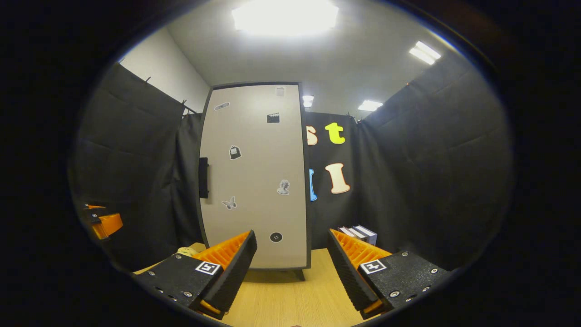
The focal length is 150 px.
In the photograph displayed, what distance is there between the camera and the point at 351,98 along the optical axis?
2.85m

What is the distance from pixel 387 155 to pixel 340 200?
23.66 inches

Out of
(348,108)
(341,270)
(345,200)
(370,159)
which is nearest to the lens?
(341,270)

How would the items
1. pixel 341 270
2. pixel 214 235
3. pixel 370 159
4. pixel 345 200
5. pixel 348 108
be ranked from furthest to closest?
pixel 348 108, pixel 345 200, pixel 370 159, pixel 214 235, pixel 341 270

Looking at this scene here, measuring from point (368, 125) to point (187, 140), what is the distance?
149.7 centimetres

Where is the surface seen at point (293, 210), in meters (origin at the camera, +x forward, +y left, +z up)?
(0.437, -0.007, -0.153)

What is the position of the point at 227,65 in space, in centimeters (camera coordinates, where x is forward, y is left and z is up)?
(149.9, 95.5, 172.2)

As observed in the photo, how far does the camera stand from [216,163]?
44.0 centimetres

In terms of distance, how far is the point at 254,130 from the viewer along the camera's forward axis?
0.47m

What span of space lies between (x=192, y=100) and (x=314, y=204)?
2839 millimetres

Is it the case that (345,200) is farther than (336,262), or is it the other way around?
(345,200)

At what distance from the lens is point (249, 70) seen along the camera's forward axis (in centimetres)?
175.8

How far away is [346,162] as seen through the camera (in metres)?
1.23

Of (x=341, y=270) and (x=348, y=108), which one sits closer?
(x=341, y=270)

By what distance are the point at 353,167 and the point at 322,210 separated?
48.9 cm

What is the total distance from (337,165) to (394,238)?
2.800 feet

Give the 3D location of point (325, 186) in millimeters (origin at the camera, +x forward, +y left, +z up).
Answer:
(1229, -296, -196)

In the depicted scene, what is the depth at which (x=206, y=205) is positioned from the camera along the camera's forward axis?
0.42 m

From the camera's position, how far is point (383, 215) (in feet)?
2.29

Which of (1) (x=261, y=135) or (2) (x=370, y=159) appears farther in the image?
(2) (x=370, y=159)

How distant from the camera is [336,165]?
1260mm

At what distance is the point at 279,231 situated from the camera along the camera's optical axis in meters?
0.42

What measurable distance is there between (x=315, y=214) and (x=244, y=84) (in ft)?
3.77
